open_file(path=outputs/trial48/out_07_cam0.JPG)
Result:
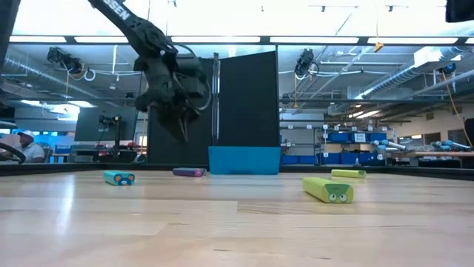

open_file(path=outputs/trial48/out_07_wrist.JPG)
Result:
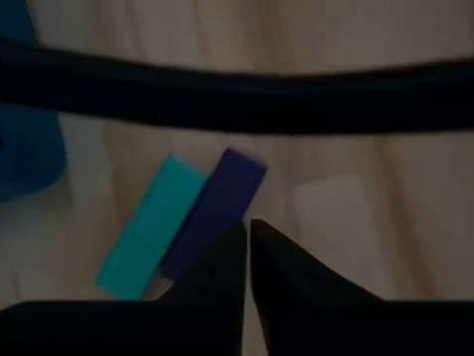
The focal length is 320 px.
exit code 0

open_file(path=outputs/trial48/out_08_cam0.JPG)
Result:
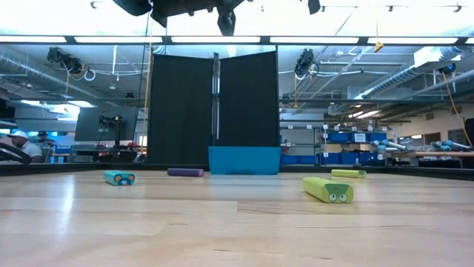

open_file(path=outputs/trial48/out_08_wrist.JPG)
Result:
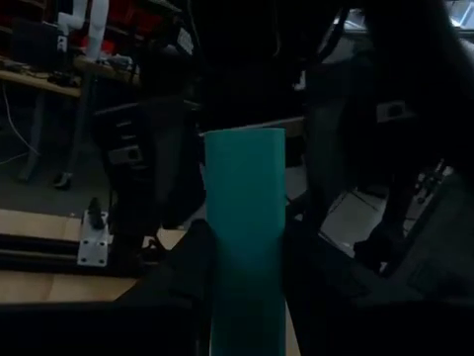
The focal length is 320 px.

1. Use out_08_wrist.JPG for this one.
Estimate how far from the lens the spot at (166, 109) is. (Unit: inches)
6.2
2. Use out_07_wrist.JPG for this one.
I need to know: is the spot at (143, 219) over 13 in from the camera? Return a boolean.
False
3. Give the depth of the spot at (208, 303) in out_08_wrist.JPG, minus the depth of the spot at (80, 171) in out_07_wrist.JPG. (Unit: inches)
-3.9
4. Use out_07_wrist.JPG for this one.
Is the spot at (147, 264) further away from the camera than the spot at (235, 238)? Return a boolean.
True
